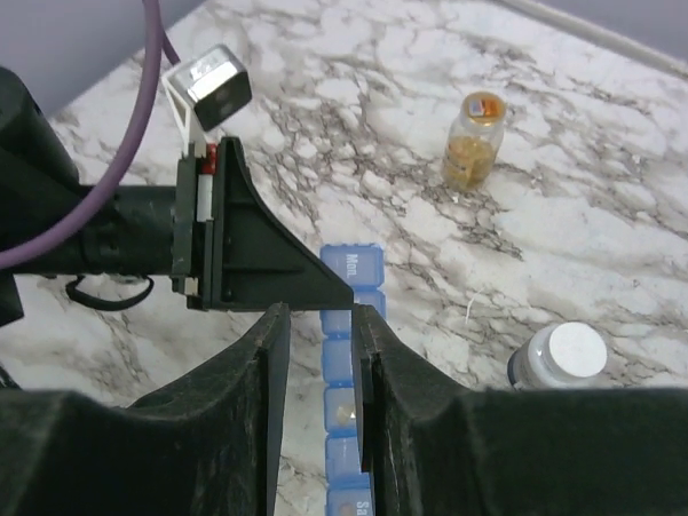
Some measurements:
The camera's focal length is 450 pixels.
does pixel (265, 143) sit further than 80 centimetres away from the lens nope
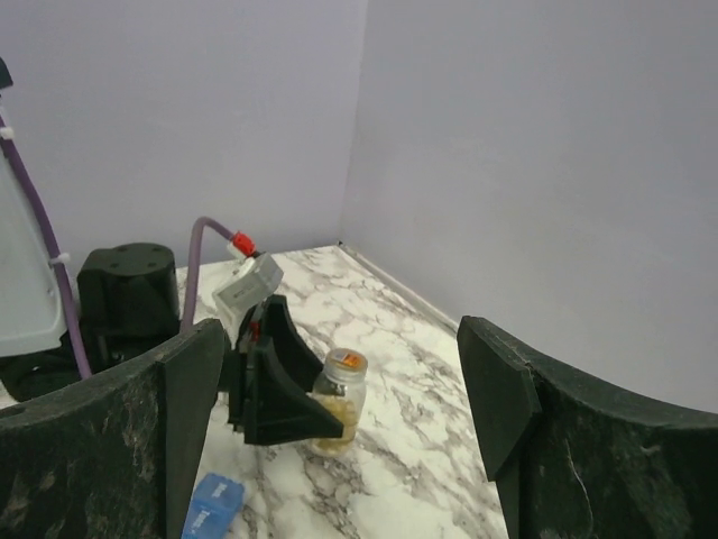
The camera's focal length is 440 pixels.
does pixel (324, 285) sit further than 120 centimetres away from the lens nope
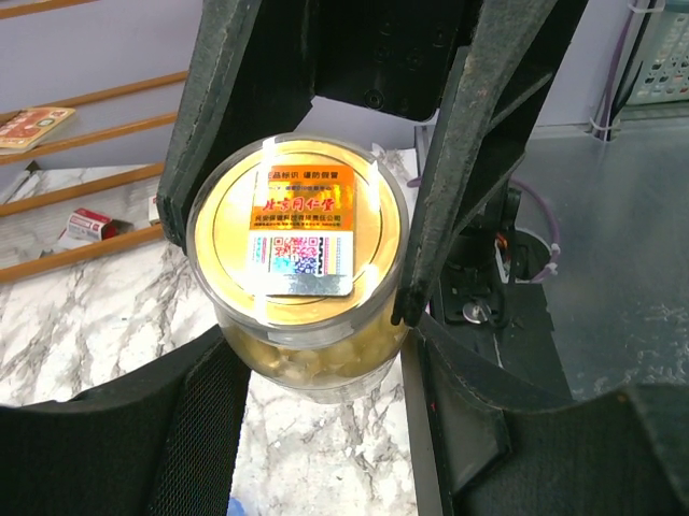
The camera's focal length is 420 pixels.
does pixel (530, 120) sit further than 9 centimetres away from the lens yep
